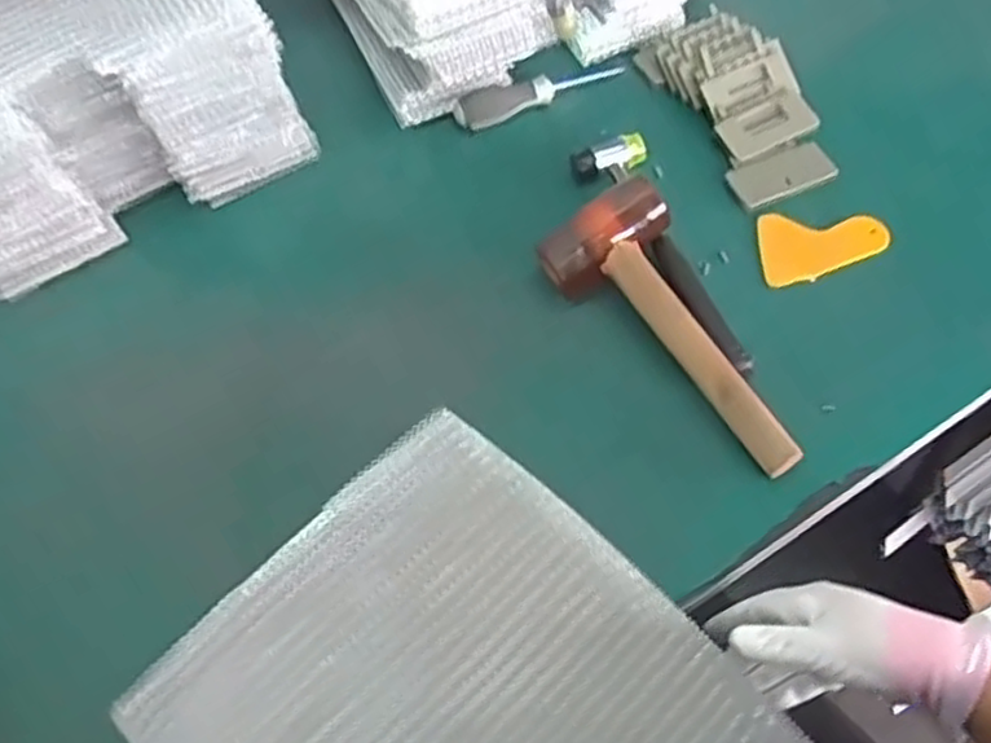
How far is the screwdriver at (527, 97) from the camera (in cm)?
76.7
